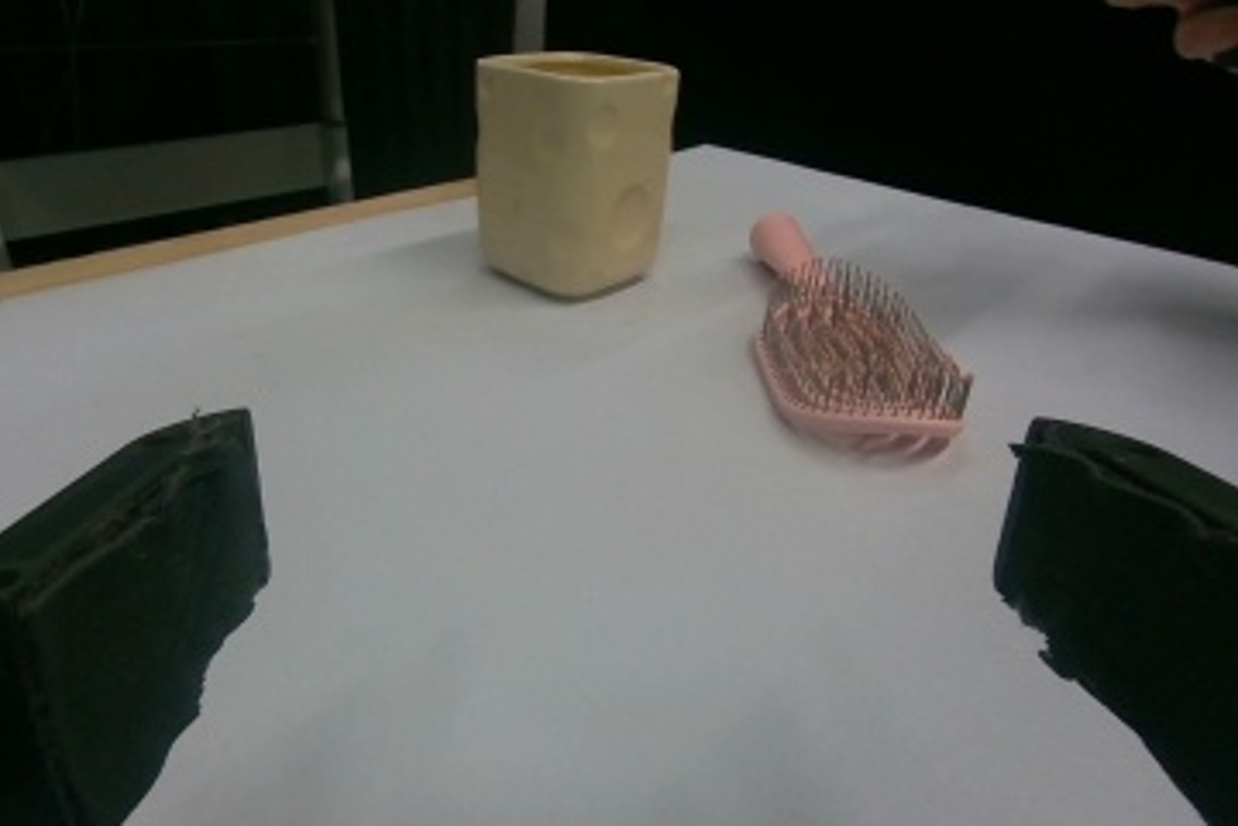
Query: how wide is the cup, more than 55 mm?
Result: Yep
